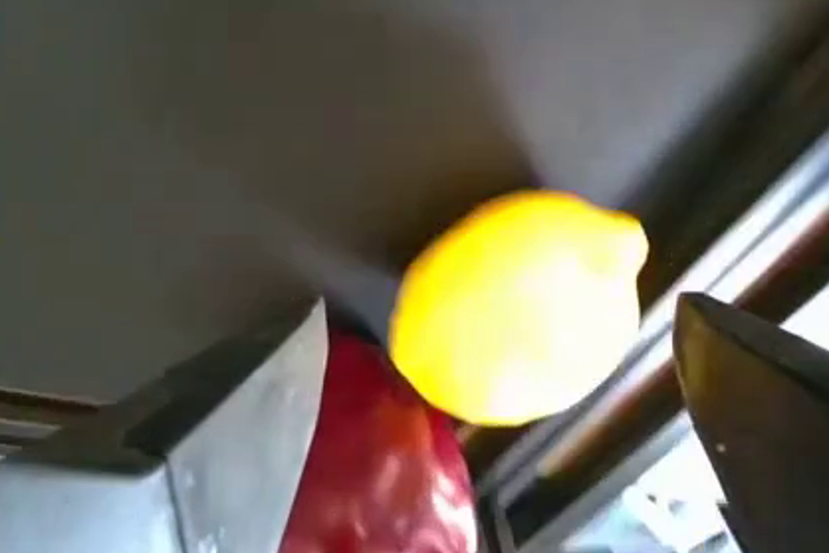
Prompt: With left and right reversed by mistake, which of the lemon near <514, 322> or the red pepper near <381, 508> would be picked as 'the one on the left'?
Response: the lemon

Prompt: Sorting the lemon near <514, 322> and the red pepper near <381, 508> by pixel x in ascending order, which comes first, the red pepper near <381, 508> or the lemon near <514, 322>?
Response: the red pepper

